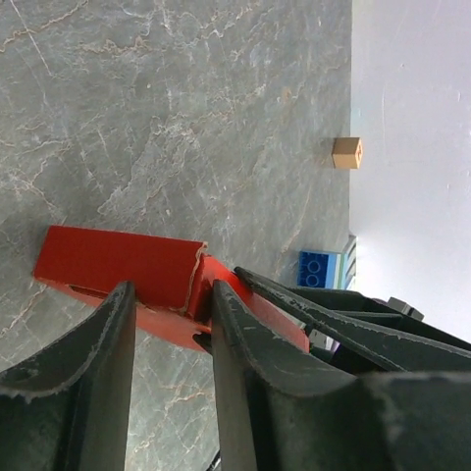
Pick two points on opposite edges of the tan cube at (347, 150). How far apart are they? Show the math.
Physical size ≈ 4.1 cm
Opposite edges: (347, 137), (347, 169)
Size in the image = 169 - 137 = 32 px
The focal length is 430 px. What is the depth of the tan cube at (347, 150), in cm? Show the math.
Distance = focal length * physical size / size in the image = 430 * 4.1 / 32 = 55.1 cm
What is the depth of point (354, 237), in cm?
71.2
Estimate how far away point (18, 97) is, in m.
0.167
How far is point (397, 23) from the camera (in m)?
0.566
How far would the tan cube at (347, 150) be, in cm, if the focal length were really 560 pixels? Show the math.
Distance = focal length * physical size / size in the image = 560 * 4.1 / 32 = 71.8 cm
